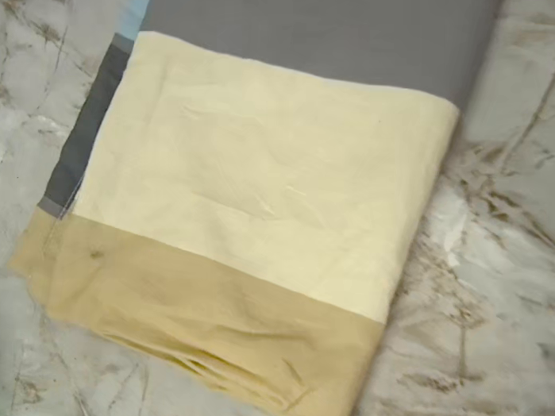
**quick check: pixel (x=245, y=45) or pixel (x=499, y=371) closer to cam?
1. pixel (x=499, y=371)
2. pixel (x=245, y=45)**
1.

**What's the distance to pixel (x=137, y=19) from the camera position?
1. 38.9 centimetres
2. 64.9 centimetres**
1.

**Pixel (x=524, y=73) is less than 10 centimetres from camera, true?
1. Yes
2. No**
2.

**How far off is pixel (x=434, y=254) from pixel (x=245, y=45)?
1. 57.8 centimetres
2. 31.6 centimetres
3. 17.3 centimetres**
3.

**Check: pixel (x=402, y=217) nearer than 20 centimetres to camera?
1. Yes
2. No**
2.

